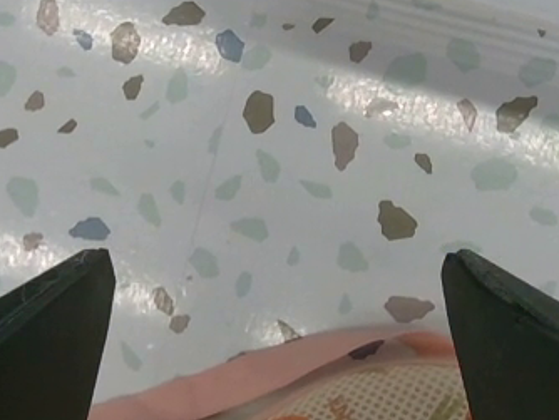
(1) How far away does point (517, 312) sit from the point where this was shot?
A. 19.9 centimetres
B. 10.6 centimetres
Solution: B
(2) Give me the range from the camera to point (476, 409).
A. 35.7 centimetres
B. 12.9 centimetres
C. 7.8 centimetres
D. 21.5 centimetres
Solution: B
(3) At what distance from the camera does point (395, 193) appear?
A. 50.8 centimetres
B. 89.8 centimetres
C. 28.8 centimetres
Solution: C
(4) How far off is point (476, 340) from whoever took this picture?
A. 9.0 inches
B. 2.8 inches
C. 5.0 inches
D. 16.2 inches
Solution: C
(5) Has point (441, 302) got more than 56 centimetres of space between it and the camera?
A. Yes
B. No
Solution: B
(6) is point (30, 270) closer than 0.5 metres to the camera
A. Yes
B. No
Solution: A
